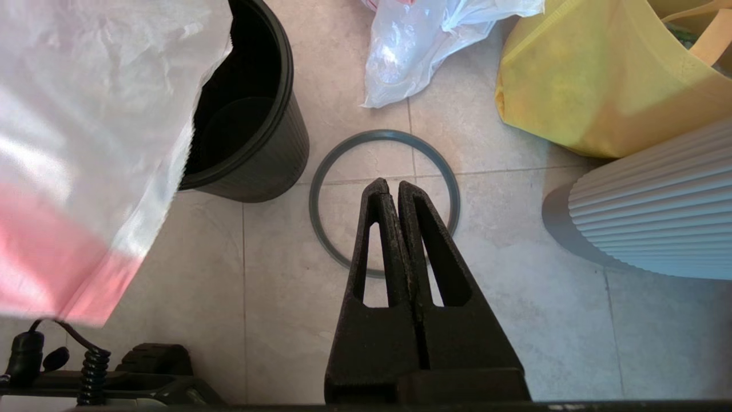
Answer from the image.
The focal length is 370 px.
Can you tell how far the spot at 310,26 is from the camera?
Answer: In camera coordinates, the spot at 310,26 has a depth of 69.2 cm.
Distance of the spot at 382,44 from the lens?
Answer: The camera is separated from the spot at 382,44 by 60.4 cm.
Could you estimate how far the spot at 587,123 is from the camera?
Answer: Looking through the camera, the spot at 587,123 is about 53.9 cm away.
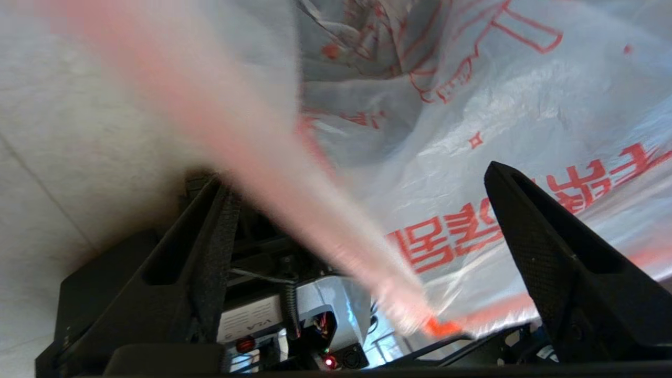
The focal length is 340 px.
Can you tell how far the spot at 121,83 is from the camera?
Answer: In camera coordinates, the spot at 121,83 has a depth of 41.0 cm.
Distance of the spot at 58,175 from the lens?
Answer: The camera is separated from the spot at 58,175 by 45.4 cm.
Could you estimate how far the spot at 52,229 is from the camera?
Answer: Looking through the camera, the spot at 52,229 is about 50.6 cm away.
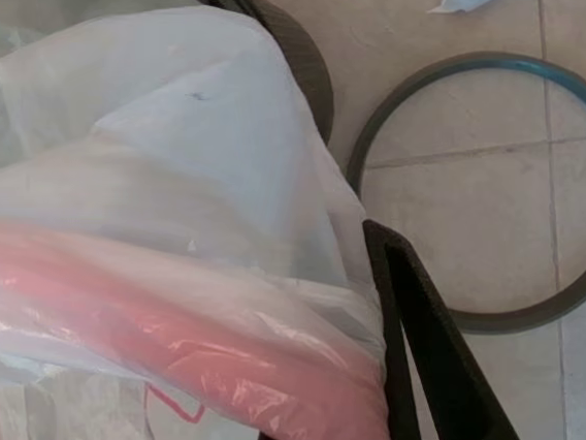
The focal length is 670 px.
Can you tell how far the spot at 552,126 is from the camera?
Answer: In camera coordinates, the spot at 552,126 has a depth of 57.7 cm.
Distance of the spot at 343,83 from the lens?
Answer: The camera is separated from the spot at 343,83 by 60.9 cm.
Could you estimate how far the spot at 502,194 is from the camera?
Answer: Looking through the camera, the spot at 502,194 is about 60.2 cm away.
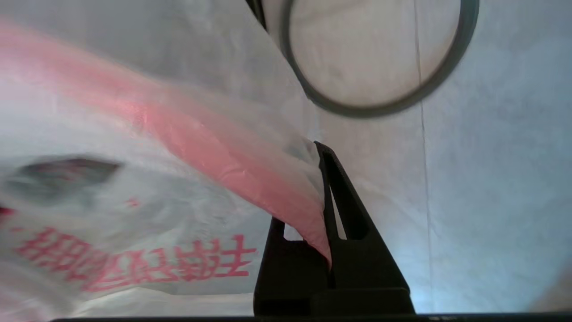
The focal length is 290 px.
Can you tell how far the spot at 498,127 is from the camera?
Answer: In camera coordinates, the spot at 498,127 has a depth of 47.8 cm.
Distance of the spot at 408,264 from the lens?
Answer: The camera is separated from the spot at 408,264 by 69.7 cm.
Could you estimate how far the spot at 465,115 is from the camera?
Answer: Looking through the camera, the spot at 465,115 is about 46.7 cm away.
